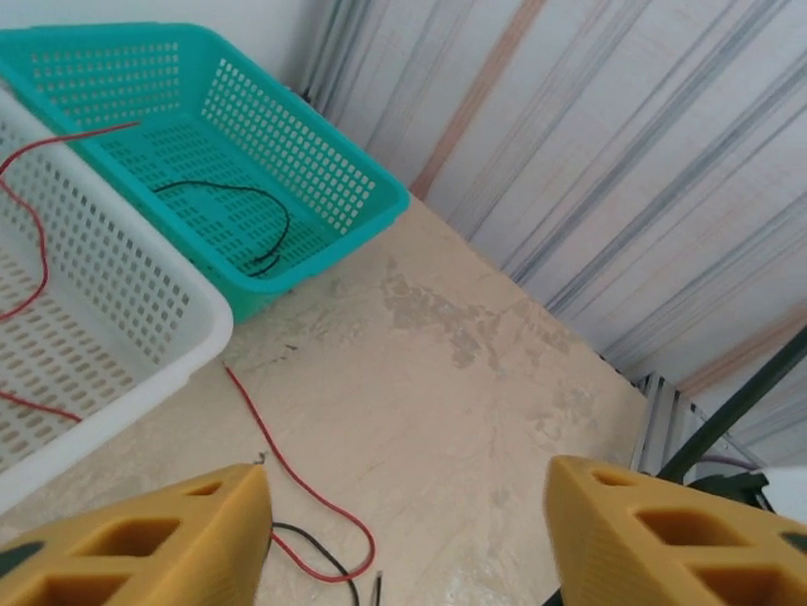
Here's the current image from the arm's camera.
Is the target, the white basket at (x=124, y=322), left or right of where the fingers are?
My answer: left.
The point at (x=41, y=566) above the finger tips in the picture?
No.
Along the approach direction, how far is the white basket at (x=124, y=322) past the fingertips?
About 11 inches.
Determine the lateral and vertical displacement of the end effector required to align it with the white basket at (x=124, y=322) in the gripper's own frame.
Move 9 inches to the left and 5 inches down.
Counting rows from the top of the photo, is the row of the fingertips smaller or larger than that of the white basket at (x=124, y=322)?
The row number is larger for the fingertips.
